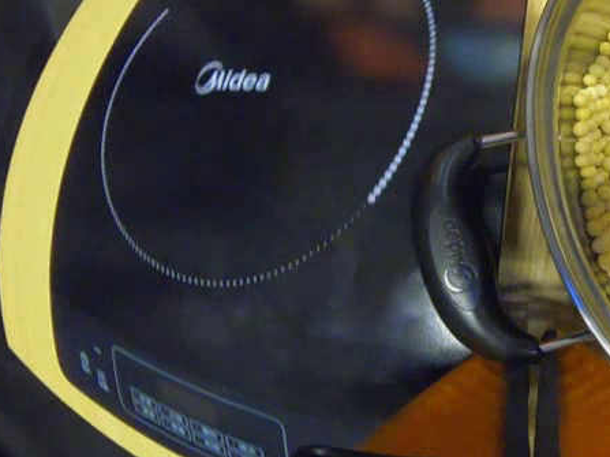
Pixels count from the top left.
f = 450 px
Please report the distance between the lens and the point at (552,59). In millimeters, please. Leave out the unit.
104
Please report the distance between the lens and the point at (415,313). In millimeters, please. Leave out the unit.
133
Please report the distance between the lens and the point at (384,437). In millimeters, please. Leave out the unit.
93
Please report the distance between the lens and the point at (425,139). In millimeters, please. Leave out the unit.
139
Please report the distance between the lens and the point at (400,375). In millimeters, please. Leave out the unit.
133
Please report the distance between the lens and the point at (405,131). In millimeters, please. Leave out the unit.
142
